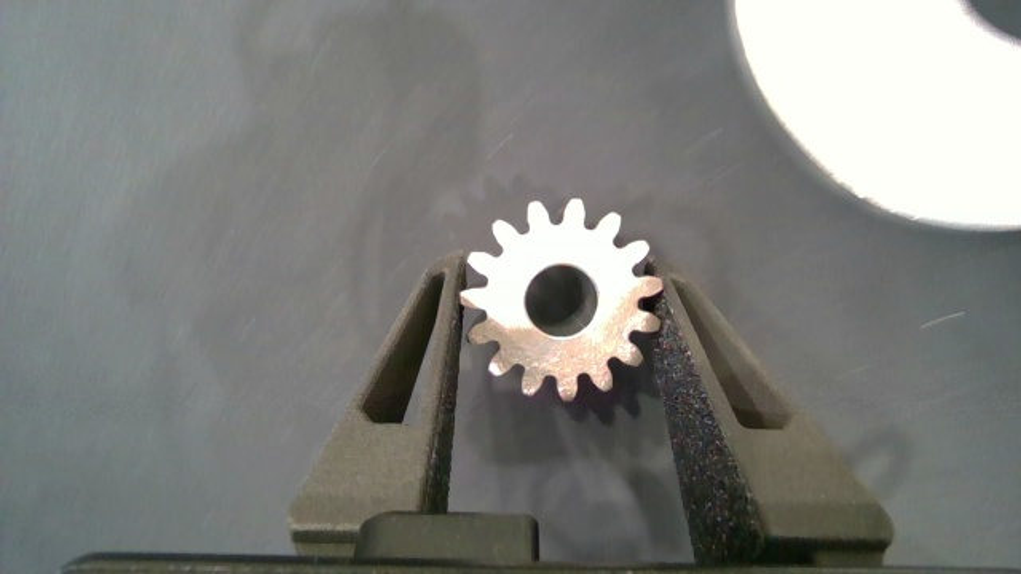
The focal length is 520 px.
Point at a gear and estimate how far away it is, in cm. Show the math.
Location: (544, 334)
Edges: (561, 222), (561, 397)
Span in pixels = 397 - 222 = 175 px
True span ≈ 3.8 cm
Depth = focal length × true span / span in pixels = 520 × 3.8 / 175 = 11.3 cm
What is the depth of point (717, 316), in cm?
9.9
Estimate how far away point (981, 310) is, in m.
0.145
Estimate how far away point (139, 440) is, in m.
0.151
